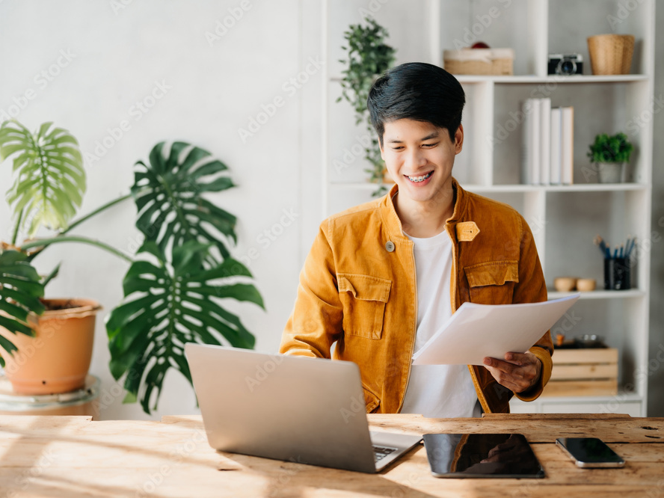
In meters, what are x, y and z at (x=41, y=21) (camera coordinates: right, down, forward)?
(-1.33, -1.04, 2.83)

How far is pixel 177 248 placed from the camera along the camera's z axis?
2.39 m

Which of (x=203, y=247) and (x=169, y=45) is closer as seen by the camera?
(x=203, y=247)

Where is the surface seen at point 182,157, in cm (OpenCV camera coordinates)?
(-71, -43, 293)

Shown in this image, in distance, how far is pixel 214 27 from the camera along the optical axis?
2.90 meters

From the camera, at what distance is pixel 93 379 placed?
269 cm

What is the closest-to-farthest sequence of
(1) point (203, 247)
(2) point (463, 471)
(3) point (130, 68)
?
1. (2) point (463, 471)
2. (1) point (203, 247)
3. (3) point (130, 68)

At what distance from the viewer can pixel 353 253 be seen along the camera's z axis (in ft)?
5.50

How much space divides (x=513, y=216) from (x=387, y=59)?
1.19 meters

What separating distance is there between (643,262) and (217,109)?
6.73 ft

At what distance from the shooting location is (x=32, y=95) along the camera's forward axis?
285 centimetres

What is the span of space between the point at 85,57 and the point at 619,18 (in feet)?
8.16

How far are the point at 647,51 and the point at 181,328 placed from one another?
7.97 feet

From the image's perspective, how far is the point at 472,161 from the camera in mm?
2901

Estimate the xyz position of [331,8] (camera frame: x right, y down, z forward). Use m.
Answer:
(0.00, -1.11, 2.88)

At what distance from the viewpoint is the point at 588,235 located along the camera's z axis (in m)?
3.02

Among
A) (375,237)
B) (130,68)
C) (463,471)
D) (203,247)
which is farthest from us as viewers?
(130,68)

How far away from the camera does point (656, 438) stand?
1194 mm

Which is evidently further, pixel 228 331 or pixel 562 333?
pixel 562 333

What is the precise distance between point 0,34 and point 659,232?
3215mm

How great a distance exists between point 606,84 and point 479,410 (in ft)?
6.54

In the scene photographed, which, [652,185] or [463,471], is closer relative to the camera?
[463,471]

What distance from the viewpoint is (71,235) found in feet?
9.39
